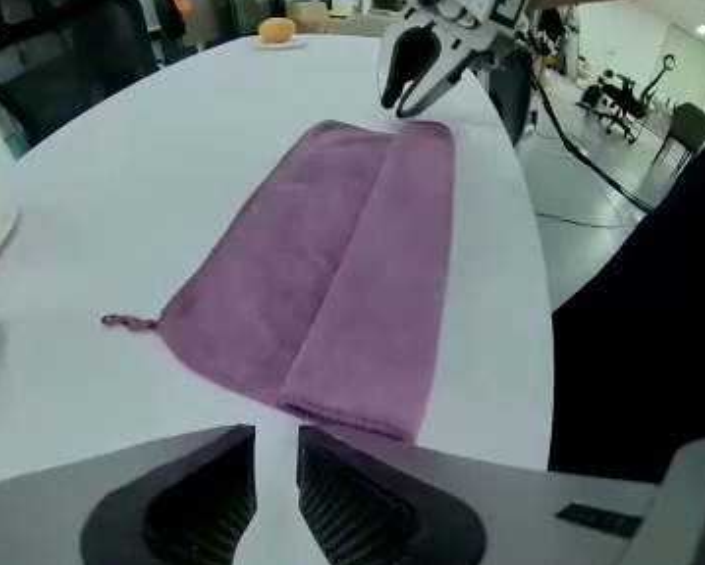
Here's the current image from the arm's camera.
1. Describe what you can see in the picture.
A partly folded purple towel lies on a white table with a rounded edge, with your open gripper in the foreground, another robot gripper at the far end of the towel, and an office-like room in the background.
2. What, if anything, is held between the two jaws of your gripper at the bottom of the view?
Nothing, the jaws are empty.
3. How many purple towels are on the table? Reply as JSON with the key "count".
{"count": 1}
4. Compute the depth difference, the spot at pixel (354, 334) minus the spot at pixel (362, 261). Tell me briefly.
My estimate is -3.2 centimetres.
